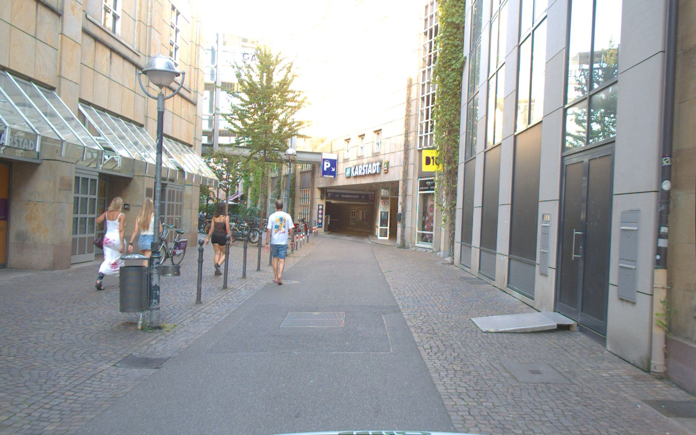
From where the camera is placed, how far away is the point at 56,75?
42.4 feet

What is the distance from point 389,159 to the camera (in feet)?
102

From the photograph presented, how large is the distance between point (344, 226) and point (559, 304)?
141 feet

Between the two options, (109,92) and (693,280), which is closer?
(693,280)

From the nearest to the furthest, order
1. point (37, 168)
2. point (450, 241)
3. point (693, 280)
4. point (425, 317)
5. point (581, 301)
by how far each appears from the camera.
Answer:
1. point (693, 280)
2. point (581, 301)
3. point (425, 317)
4. point (37, 168)
5. point (450, 241)

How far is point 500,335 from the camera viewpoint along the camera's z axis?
25.1 feet

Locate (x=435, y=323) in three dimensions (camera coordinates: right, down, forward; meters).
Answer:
(1.19, 1.50, 8.45)

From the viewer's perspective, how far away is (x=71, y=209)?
13.7 metres

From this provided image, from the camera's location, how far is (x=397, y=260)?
20.0 meters

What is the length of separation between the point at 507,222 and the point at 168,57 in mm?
7565

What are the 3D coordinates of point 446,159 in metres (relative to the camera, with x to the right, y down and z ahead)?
(3.13, -1.74, 19.73)

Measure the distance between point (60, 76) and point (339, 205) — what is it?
40.3 m

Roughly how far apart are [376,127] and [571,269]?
2512cm

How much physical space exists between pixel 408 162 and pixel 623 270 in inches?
879

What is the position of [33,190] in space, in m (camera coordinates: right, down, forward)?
(-7.12, -0.49, 13.02)

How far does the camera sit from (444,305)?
10.0 m

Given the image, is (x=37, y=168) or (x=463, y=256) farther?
(x=463, y=256)

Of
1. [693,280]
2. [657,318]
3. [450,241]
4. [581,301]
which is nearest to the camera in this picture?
[693,280]

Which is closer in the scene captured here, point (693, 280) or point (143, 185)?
point (693, 280)

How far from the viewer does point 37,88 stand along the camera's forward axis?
39.6 feet

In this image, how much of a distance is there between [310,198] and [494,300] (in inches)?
1389

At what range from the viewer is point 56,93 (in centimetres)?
1295

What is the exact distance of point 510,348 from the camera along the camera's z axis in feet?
22.9
